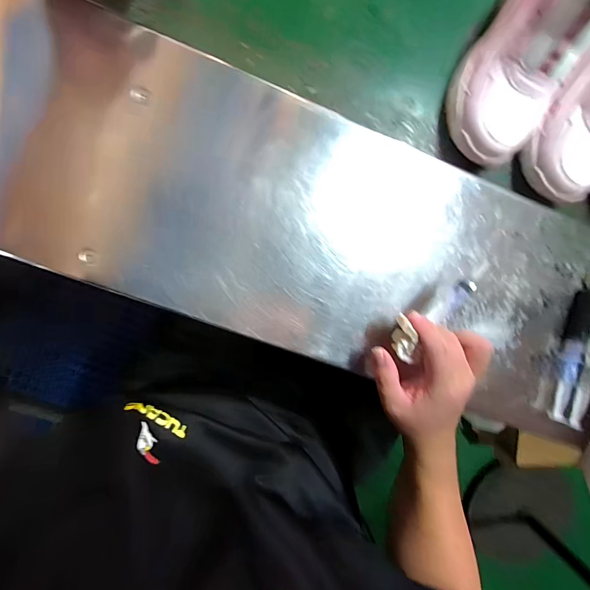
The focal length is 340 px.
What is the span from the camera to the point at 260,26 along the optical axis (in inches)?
13.51

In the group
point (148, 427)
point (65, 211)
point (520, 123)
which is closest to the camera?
point (148, 427)

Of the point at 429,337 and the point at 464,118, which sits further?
the point at 464,118

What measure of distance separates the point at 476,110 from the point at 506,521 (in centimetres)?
158.8

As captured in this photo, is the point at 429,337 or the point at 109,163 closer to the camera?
the point at 429,337

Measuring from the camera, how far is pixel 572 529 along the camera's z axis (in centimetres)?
103.1

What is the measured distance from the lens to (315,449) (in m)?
0.357

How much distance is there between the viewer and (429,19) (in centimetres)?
35.7

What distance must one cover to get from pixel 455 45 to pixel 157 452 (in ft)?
1.625

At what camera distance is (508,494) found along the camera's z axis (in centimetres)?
122.7

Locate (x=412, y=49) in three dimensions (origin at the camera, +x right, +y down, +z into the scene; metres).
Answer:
(0.124, -0.260, 0.355)

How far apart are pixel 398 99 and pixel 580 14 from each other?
0.501 ft

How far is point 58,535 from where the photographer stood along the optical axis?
177 mm

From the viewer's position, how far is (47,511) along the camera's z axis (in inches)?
7.06

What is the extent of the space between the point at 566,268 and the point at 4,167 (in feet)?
1.945

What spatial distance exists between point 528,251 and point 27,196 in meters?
0.533

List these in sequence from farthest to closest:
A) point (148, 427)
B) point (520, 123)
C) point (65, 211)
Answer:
point (65, 211) → point (520, 123) → point (148, 427)

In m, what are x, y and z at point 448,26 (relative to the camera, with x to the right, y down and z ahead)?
(0.165, -0.290, 0.362)

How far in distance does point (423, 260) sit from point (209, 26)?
335 mm

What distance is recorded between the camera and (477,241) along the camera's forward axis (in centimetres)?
35.8

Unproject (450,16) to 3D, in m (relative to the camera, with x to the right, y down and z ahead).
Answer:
(0.168, -0.302, 0.364)

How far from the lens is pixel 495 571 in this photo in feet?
4.864

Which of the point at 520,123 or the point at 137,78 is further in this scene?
the point at 137,78
